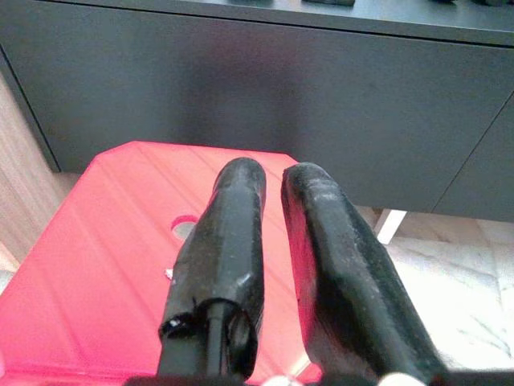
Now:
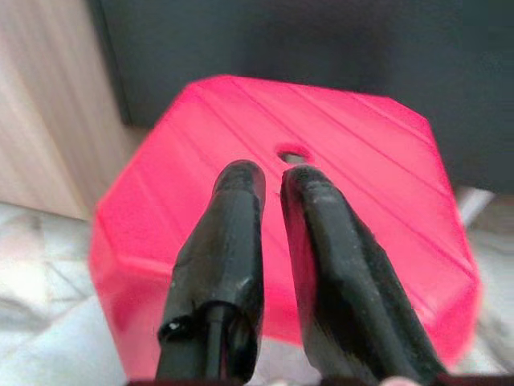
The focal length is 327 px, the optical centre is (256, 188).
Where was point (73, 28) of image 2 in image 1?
out of view
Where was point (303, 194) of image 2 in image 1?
on the gripper
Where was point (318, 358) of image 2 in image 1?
on the gripper
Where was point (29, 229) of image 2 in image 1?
out of view
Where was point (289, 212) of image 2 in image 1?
on the gripper
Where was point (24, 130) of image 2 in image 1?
out of view
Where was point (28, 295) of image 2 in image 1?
out of view
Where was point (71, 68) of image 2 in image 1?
out of view
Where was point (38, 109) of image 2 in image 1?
out of view
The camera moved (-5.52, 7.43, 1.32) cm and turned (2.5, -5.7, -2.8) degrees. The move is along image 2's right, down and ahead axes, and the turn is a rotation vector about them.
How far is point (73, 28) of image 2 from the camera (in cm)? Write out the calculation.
Same point in image 1: out of view, so can't triangulate
Estimated depth ≈ 52.4 cm
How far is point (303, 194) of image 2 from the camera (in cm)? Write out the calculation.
Same point in image 1: it moves with the camera, so can't triangulate
Estimated depth ≈ 7.5 cm
